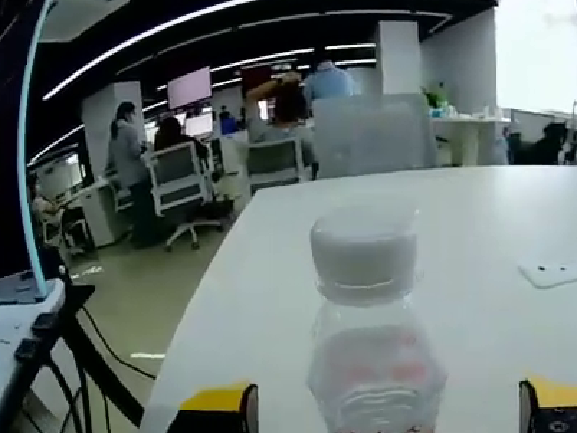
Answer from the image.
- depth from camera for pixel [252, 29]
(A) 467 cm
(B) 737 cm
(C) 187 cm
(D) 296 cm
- (A) 467 cm
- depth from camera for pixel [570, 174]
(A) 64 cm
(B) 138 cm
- (A) 64 cm
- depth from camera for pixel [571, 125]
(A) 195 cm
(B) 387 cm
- (A) 195 cm
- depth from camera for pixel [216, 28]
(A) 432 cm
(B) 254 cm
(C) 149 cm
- (A) 432 cm
